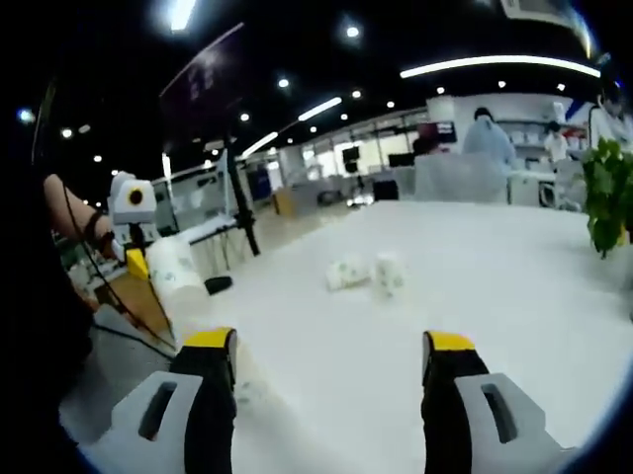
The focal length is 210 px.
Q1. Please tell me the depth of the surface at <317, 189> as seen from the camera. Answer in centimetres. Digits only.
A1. 512

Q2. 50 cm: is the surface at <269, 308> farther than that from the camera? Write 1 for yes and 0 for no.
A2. 0

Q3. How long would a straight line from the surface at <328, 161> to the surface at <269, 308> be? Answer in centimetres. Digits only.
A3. 531

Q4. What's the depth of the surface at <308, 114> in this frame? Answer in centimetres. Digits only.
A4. 431

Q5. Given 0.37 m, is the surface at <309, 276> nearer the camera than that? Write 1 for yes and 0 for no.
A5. 0

